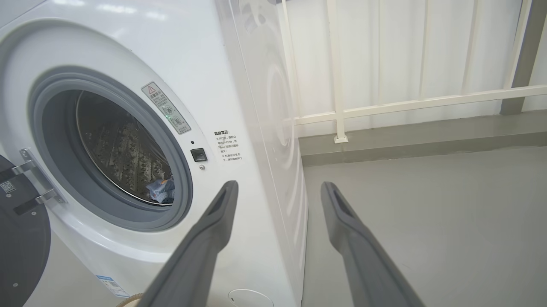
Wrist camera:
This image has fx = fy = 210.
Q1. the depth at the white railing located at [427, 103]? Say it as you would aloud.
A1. ninety-four centimetres

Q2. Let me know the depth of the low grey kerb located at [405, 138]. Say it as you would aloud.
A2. one hundred four centimetres

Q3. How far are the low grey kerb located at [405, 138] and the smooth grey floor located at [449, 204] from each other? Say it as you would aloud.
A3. forty-two centimetres

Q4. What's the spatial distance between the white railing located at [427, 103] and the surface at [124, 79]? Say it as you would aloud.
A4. one hundred fourteen centimetres

